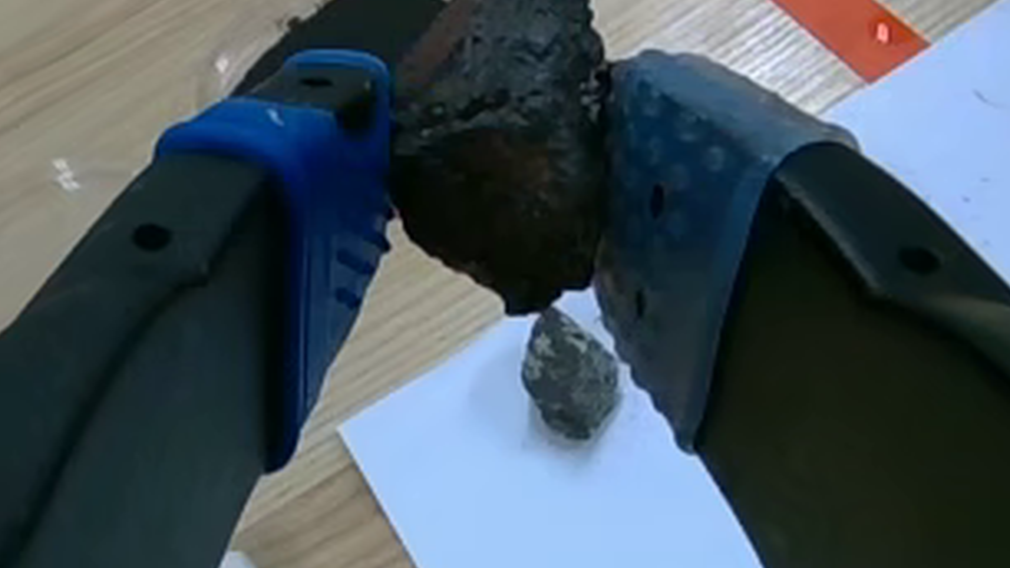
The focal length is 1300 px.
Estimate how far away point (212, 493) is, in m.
0.108
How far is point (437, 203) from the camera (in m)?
0.134
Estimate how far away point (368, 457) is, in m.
0.309
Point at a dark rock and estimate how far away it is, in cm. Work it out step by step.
Location: (503, 90)
Opposite edges: (393, 125), (601, 134)
Apparent size = sqrt((601 - 393)^2 + (134 - 125)^2) = 208 px
Actual size: about 2.1 cm
Distance from the camera = focal length * actual size / apparent size = 1300 * 2.1 / 208 = 13.1 cm
